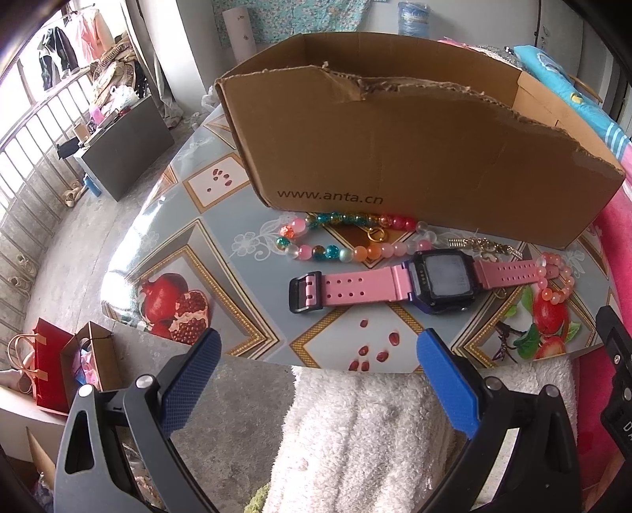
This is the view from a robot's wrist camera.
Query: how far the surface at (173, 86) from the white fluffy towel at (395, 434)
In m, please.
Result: approx. 2.087 m
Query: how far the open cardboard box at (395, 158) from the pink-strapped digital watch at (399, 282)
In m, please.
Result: approx. 0.074 m
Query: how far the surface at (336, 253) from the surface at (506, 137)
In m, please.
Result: approx. 0.131 m
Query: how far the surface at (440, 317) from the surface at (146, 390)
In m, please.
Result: approx. 0.157 m
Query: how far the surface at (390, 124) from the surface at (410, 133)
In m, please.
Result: approx. 0.012 m
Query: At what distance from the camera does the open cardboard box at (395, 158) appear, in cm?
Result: approx. 12.5 cm
